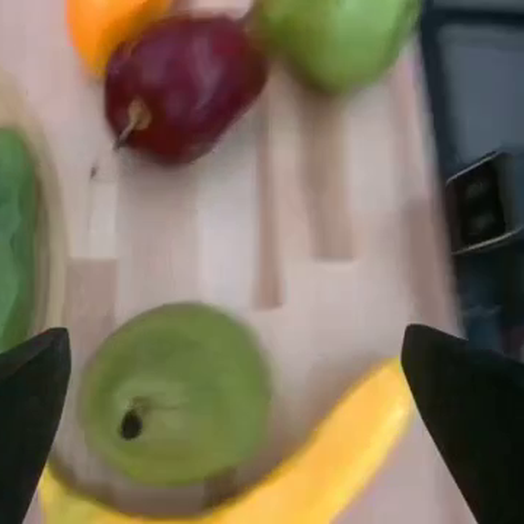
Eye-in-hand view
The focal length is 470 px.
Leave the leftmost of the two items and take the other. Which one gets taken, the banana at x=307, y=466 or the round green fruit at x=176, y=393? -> The banana.
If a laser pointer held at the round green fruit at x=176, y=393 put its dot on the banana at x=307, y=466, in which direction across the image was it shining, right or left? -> Right.
